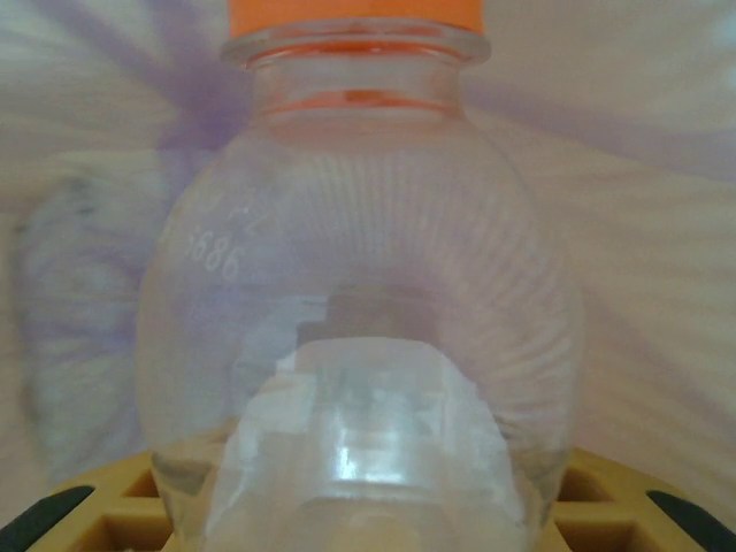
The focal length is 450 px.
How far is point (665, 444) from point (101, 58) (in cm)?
40.4

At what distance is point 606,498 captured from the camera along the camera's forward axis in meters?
0.062

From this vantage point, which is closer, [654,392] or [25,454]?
[25,454]

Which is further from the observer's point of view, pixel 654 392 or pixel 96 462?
pixel 654 392

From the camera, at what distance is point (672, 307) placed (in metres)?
0.288

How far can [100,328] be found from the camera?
0.232 m

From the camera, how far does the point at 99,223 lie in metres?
0.226

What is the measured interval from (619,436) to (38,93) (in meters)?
0.386

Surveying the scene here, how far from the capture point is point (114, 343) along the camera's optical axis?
0.233 m

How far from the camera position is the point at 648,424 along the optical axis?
0.973 feet

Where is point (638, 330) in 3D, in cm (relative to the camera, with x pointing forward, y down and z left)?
(29.1, 3.7, -17.7)

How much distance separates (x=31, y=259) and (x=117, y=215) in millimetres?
48

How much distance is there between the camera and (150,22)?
0.727 ft

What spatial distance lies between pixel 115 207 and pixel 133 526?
0.205 meters

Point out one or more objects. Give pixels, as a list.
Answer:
- clear orange-capped bottle (362, 312)

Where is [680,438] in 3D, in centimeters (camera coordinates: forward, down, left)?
(29.8, 11.0, -20.9)

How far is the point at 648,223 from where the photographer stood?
0.282 meters
